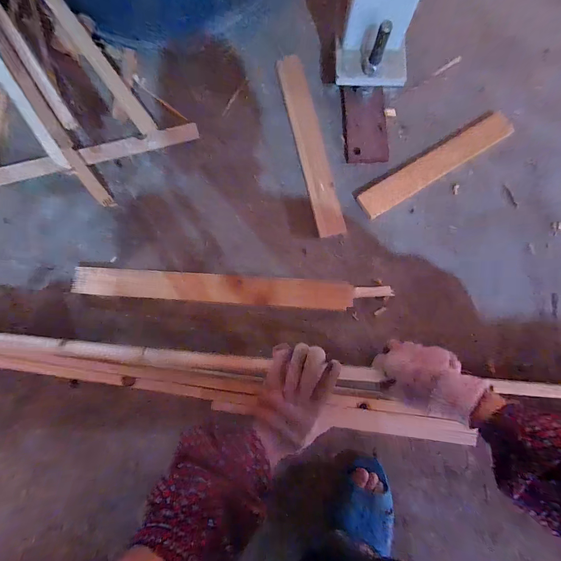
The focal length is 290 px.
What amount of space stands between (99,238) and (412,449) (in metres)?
0.66

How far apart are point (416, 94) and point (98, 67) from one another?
0.60 m

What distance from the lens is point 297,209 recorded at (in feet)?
1.73

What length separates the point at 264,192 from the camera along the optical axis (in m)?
0.54

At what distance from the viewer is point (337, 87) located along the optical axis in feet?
1.80

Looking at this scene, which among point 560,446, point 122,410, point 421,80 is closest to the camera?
point 560,446

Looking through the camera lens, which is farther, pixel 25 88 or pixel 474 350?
pixel 474 350

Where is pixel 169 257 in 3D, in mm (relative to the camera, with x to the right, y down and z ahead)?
(-208, -44, 537)

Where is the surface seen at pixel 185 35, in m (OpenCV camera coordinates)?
(-0.188, -0.486, 0.569)

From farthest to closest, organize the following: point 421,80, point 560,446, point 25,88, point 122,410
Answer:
point 421,80
point 122,410
point 25,88
point 560,446

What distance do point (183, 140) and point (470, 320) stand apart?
0.62 metres

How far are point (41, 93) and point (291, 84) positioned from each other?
0.40m

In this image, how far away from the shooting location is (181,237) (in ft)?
1.78

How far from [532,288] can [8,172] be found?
980 millimetres

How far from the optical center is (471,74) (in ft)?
1.81

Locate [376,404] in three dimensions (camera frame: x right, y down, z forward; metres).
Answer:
(0.143, 0.184, 0.426)

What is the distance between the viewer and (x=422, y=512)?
45.0 cm

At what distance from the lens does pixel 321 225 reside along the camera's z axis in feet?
1.71

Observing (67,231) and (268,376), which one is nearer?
(268,376)

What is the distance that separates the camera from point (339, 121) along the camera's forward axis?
0.54 m

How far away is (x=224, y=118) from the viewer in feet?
1.85

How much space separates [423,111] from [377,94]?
9.3 centimetres
